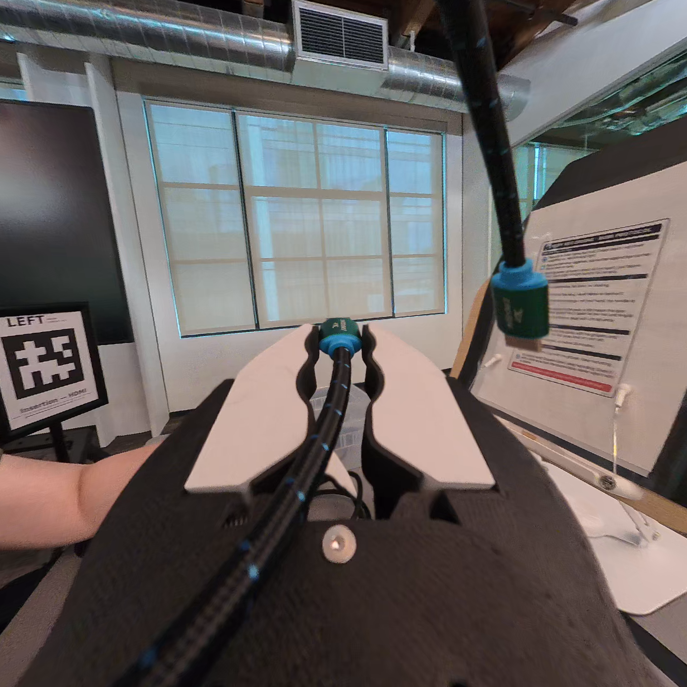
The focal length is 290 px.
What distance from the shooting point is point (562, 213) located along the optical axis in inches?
14.70

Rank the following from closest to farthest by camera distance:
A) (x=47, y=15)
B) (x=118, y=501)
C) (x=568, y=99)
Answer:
(x=118, y=501)
(x=47, y=15)
(x=568, y=99)

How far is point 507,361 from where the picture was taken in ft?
1.331

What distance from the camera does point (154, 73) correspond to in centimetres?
230.5

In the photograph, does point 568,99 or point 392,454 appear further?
point 568,99

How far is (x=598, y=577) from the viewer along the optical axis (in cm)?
4.9

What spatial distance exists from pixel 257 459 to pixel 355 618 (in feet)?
0.121

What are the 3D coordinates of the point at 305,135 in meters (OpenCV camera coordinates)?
(-0.384, -2.082, 2.880)

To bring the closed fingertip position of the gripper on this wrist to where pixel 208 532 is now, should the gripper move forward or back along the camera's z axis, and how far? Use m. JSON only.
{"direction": "back", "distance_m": 0.090}

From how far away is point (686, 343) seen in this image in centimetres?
24.6

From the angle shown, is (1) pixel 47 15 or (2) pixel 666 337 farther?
(1) pixel 47 15

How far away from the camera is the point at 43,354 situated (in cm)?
72.9

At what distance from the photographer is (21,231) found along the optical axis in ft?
3.760

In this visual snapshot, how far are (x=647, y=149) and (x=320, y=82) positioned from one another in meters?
2.602

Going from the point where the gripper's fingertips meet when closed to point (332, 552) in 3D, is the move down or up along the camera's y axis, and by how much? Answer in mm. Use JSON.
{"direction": "down", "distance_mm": 45}

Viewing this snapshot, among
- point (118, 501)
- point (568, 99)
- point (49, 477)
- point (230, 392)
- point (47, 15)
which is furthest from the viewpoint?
point (568, 99)

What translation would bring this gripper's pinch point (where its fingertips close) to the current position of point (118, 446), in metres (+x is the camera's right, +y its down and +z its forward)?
(-1.763, 0.816, 2.120)

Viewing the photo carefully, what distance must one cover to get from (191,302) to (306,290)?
1123mm

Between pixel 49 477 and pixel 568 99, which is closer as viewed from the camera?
pixel 49 477

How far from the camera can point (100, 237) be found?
1.227 meters

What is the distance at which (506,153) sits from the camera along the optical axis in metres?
0.080

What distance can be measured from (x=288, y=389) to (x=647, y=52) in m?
3.302

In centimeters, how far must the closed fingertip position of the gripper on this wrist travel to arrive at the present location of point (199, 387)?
302.1

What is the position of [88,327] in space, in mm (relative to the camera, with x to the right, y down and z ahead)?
(-736, -45, 832)

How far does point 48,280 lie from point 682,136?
1.811 metres

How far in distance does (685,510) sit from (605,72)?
3.262 m

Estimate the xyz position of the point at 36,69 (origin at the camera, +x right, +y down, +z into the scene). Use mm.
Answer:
(-2046, -1822, 1920)
